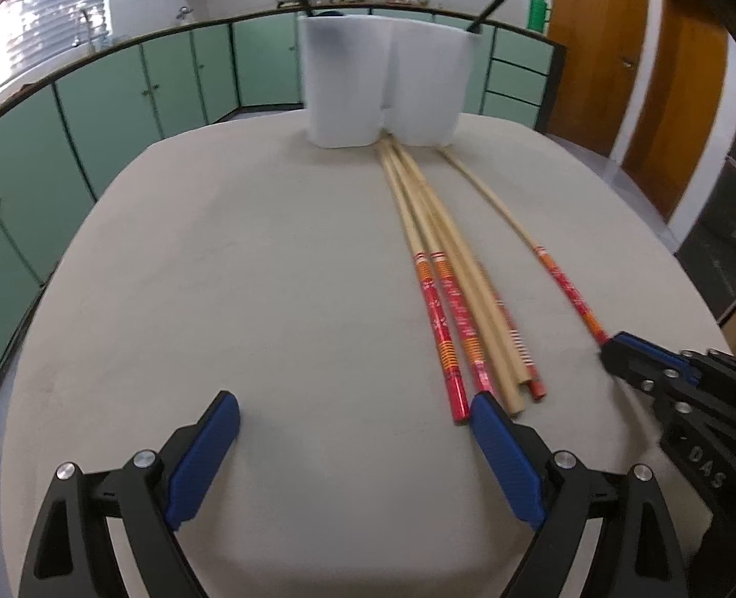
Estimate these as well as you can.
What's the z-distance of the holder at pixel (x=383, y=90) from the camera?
approximately 22.1 centimetres
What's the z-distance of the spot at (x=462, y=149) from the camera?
approximately 26.9 centimetres
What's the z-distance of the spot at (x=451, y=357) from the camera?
approximately 12.4 centimetres
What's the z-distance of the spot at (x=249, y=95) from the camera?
approximately 177.4 centimetres
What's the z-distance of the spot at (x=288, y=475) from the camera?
approximately 9.4 centimetres
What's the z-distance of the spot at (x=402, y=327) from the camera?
approximately 13.6 centimetres
